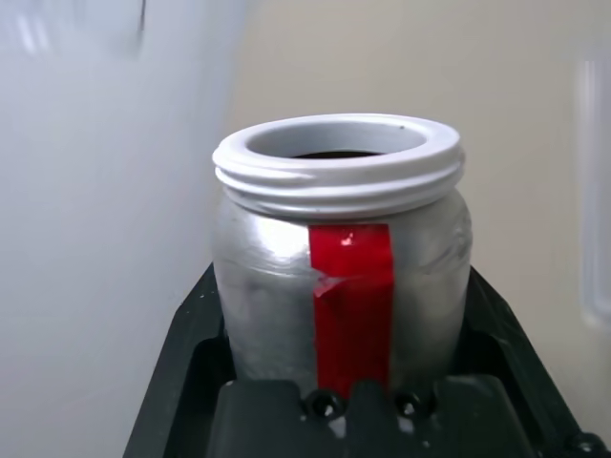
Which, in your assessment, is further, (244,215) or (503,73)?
(503,73)

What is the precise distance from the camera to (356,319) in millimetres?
66

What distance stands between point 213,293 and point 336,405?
4.5cm

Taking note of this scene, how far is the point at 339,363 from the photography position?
0.07 metres

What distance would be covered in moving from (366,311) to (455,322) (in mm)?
24

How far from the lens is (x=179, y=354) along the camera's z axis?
76mm

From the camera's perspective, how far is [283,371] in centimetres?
7.4

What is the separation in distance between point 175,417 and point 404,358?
0.04 metres

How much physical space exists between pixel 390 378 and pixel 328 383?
12 millimetres

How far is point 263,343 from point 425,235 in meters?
0.04

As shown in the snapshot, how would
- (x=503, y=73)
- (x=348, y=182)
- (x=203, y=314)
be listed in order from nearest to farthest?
1. (x=348, y=182)
2. (x=203, y=314)
3. (x=503, y=73)

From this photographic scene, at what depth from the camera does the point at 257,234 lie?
0.224 feet

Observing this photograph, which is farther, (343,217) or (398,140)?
(398,140)

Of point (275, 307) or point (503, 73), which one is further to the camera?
point (503, 73)

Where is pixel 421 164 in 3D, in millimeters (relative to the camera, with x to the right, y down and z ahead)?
(19, -11, 63)

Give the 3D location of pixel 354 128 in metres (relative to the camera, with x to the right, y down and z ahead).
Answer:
(0.012, -0.025, 0.092)

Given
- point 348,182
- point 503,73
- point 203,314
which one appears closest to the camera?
point 348,182

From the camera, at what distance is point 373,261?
6.3 centimetres

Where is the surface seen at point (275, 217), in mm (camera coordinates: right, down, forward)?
(-6, -3, 67)

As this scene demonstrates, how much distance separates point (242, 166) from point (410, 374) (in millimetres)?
51

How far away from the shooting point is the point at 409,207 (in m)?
0.06

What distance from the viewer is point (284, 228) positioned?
0.07m

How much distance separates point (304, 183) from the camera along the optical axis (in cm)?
6.1
